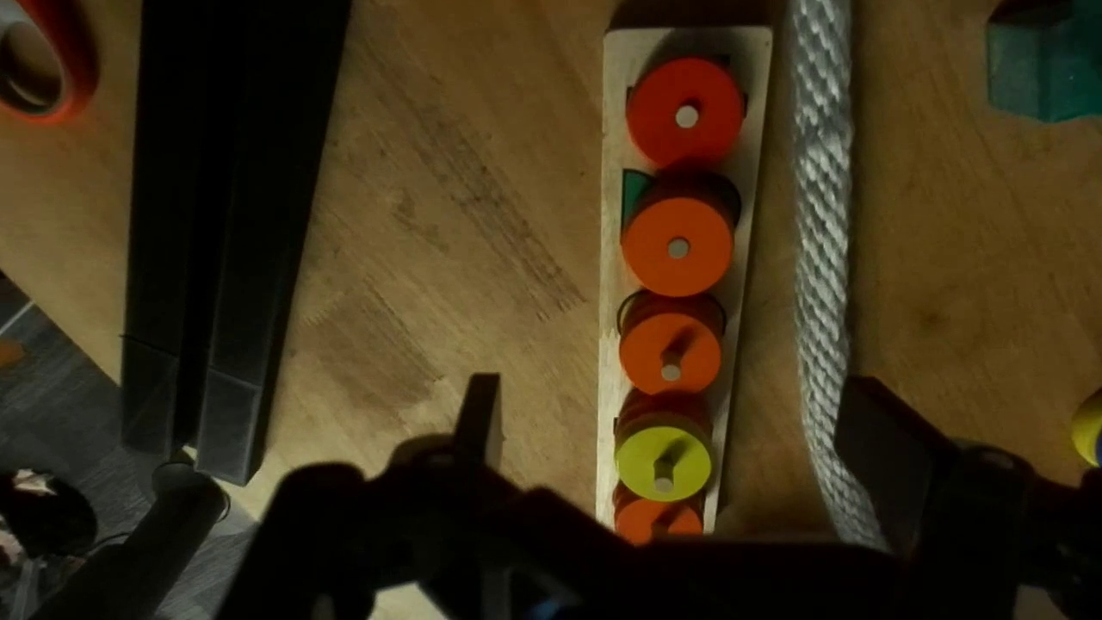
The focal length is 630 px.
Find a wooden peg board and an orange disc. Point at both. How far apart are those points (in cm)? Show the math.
Wooden peg board: at (637, 48), depth ≈ 20.2 cm
Orange disc: at (686, 108), depth ≈ 19.7 cm
Gap in the image plane ≈ 2.6 cm
Depth gap = 20.2 - 19.7 = 0.5 cm
Distance = sqrt(gap in the image plane^2 + depth gap^2) = sqrt(2.6^2 + 0.5^2) = 2.6 cm
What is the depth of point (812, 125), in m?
0.204
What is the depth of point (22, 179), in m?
0.265
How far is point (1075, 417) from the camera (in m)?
0.250
